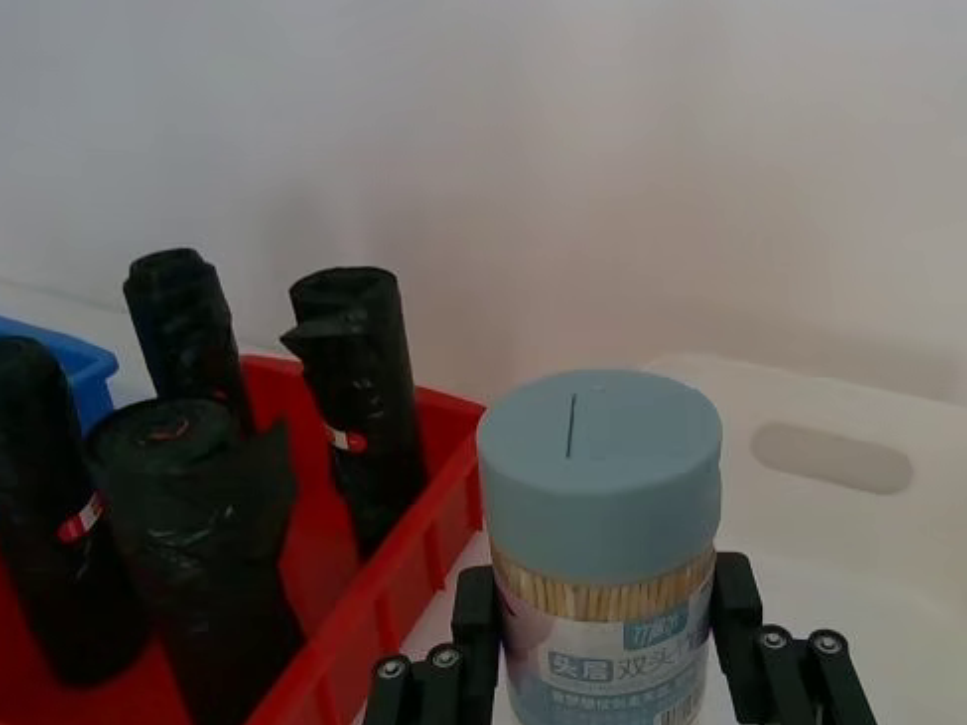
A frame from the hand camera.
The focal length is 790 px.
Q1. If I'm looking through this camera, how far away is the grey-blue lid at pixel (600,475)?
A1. 12.9 cm

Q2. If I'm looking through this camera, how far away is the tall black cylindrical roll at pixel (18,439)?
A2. 28.5 cm

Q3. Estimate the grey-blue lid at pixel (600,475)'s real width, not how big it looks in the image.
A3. 4.2 cm

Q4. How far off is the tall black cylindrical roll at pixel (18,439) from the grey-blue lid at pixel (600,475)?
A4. 26.4 cm

